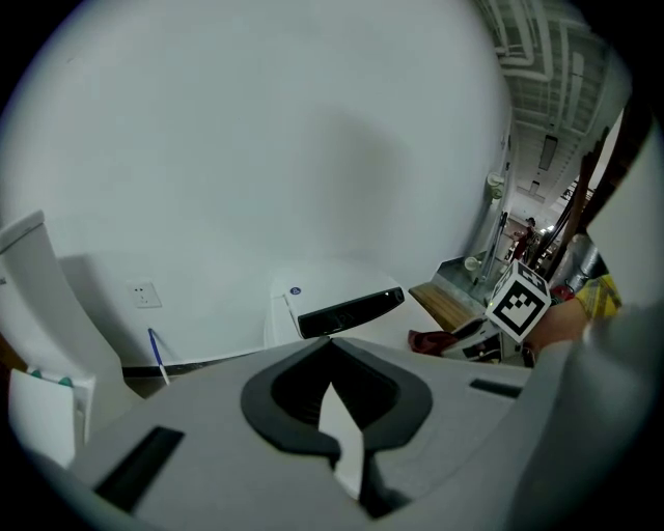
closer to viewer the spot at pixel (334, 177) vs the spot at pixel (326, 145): The spot at pixel (326, 145)
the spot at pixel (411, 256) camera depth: 77.7 cm
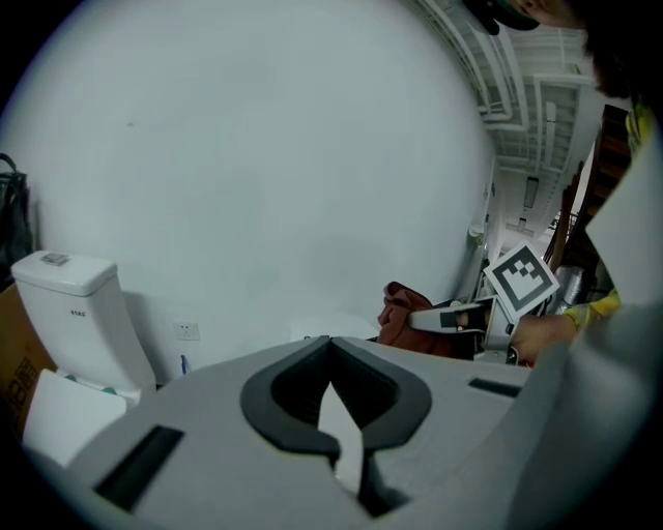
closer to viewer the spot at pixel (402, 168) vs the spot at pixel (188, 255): The spot at pixel (188, 255)
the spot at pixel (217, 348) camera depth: 46.8 cm
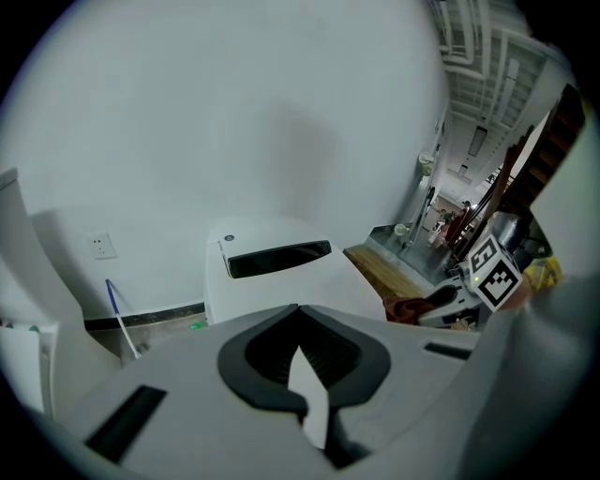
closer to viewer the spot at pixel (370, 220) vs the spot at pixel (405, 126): The spot at pixel (405, 126)
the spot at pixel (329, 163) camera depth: 52.2 cm
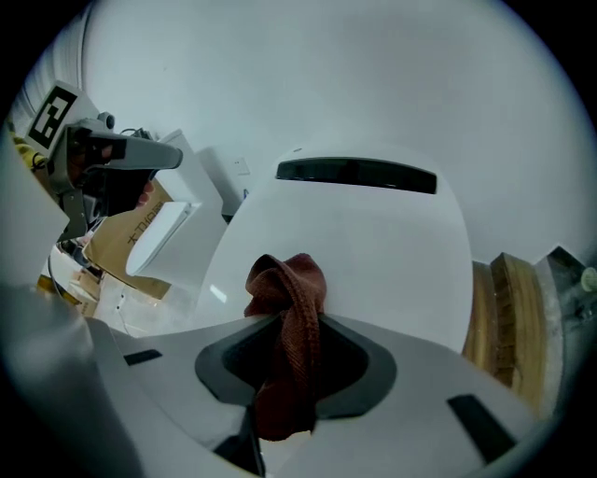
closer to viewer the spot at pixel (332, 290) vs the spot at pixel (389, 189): The spot at pixel (332, 290)
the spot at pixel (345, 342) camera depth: 6.5 cm
